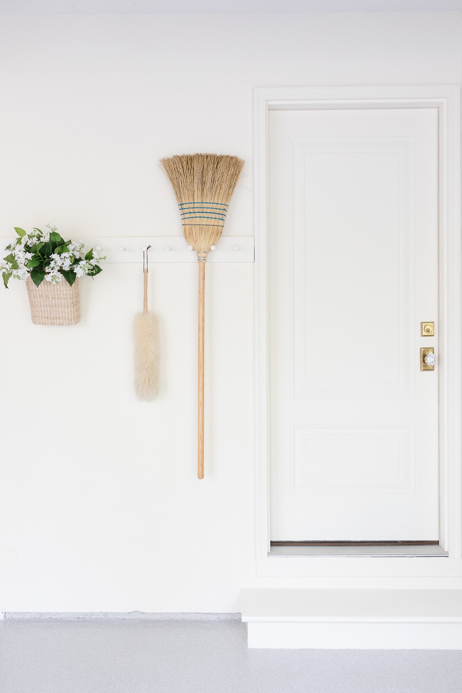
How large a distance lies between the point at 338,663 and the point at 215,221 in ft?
5.78

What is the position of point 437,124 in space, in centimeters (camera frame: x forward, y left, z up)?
(204, -89, 95)

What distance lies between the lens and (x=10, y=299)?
203cm

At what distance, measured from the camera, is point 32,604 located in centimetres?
205

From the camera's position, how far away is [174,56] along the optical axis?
6.44 feet

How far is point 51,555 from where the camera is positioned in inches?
80.7

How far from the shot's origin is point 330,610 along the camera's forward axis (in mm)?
1887

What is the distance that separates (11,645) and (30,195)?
1.83 metres

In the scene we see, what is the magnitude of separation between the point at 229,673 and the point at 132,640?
43 centimetres

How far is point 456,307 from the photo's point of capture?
2004mm

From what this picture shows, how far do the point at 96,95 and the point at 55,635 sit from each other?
223 centimetres

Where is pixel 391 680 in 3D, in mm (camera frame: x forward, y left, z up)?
(1683, -568, -1181)

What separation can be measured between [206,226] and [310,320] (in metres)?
0.61

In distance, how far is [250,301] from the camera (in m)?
2.02

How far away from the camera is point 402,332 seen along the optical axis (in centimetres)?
208

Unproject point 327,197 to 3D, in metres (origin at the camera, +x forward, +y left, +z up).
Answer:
(2.06, -0.42, 0.65)

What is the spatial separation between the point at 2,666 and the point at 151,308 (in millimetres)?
1469

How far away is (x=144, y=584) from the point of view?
6.72ft
